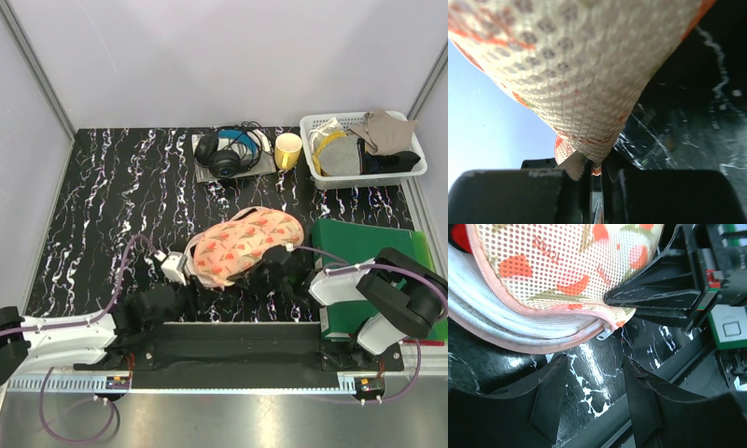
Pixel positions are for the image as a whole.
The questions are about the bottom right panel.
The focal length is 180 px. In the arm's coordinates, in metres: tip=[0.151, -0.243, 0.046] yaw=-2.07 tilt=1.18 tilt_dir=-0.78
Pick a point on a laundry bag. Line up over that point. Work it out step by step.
Laundry bag: pixel (565, 270)
Going straight down, the gripper lands at: (574, 363)
Gap right in the image ≈ -0.034 m
Gap up in the image ≈ 0.067 m
Image right, in the arm's axes = (cos(yaw), sin(yaw)) = (cos(-2.07), sin(-2.07)) = (-0.479, -0.878)
Image up, in the arm's axes = (-sin(yaw), cos(yaw)) = (0.878, -0.479)
Move = gap right · image right + gap up · image up = -0.034 · (-0.479, -0.878) + 0.067 · (0.878, -0.479) = (0.075, -0.002) m
Goal = tip + move = (0.151, -0.243) + (0.075, -0.002) = (0.226, -0.245) m
Length of the move = √(0.075² + (-0.002)²) = 0.075 m
Lined up before the move (within 0.02 m)? 0.075 ≥ 0.02, so no
